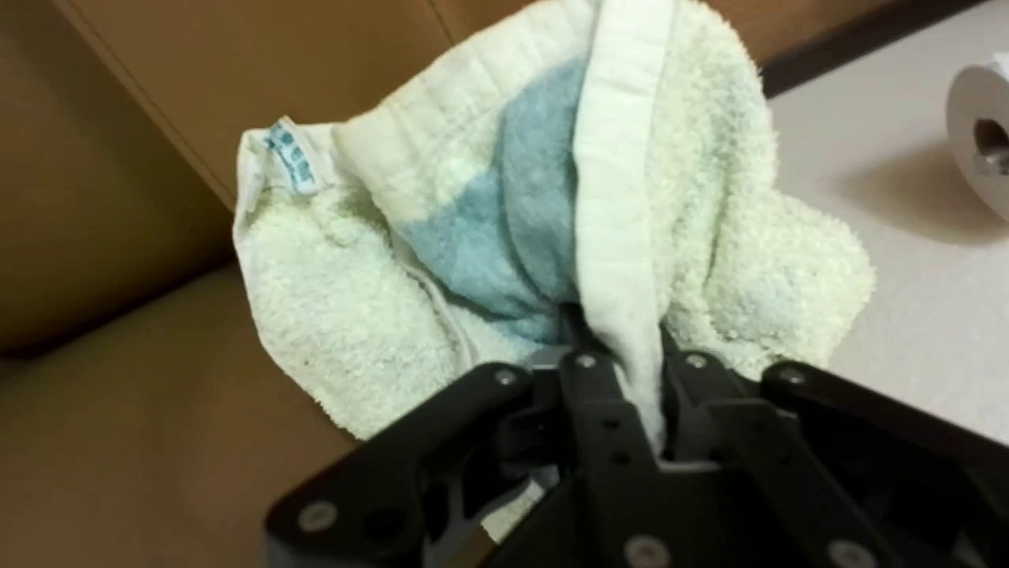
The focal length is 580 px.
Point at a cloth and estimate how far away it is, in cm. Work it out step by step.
Location: (552, 178)
Opposite edges: (278, 365), (774, 143)
Apparent span = √((774 - 278)² + (365 - 143)²) = 543 px
Actual span ≈ 14.8 cm
Distance from the camera = focal length · actual span / apparent span = 580 · 14.8 / 543 = 15.8 cm
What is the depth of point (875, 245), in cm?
50.6
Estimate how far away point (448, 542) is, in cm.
10.4
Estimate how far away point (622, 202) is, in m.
0.135
